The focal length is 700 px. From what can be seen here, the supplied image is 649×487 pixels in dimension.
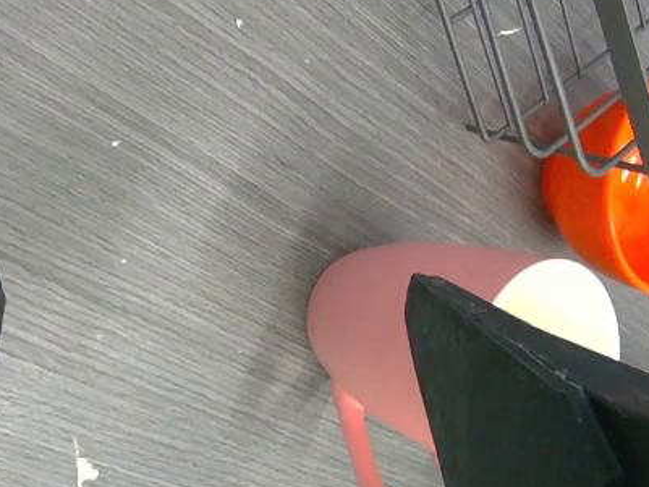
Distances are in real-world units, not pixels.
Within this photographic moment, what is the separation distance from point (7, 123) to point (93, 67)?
0.038 m

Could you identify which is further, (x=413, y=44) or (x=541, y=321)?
(x=413, y=44)

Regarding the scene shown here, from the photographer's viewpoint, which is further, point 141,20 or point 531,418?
point 141,20

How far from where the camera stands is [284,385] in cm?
31.8

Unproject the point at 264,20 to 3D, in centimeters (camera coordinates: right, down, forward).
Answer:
(-2.5, -9.4, 28.8)

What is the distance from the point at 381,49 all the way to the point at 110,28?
13.2 cm

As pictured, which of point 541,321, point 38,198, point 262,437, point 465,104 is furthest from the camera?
point 465,104

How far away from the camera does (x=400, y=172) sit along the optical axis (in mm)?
344

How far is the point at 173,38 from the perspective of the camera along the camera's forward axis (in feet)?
0.866

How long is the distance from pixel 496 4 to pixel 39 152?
248mm

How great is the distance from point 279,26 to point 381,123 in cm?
7.0

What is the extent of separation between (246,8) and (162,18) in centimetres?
3.9

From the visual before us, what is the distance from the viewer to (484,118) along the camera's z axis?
14.75 inches

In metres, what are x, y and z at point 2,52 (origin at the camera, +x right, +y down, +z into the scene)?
(-0.112, -0.066, 0.226)

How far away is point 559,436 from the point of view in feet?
0.298

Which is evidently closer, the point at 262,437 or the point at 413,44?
the point at 262,437

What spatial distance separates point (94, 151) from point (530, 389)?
19.7 cm

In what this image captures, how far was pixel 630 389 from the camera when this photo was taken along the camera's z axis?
3.56 inches

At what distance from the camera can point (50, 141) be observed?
0.241 meters

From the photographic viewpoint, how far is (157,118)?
10.42 inches

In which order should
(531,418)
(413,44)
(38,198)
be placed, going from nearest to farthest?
(531,418) → (38,198) → (413,44)

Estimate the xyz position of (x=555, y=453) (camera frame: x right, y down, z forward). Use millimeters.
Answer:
(27, 25, 92)

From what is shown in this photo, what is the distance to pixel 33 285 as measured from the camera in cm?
24.3
